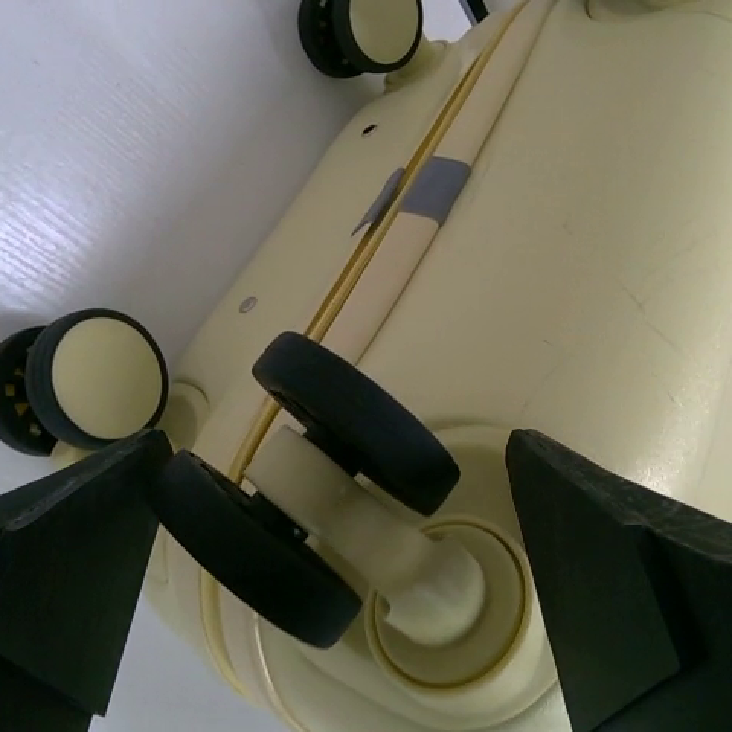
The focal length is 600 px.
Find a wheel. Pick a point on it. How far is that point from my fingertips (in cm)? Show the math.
Where the fingertips would meet: at (336, 439), depth ≈ 14.9 cm
Wheel: at (353, 420), depth ≈ 12.1 cm
Forward = object depth - fingertip depth = 12.1 - 14.9 = -2.8 cm
Right of the fingertips ≈ 0.5 cm
Down from the fingertips ≈ -0.7 cm
Distance = sqrt(forward^2 + right^2 + down^2) = sqrt((-2.8)^2 + 0.5^2 + (-0.7)^2) = 2.9 cm
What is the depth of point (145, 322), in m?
0.29
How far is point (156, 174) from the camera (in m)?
0.28
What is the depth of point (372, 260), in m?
0.22
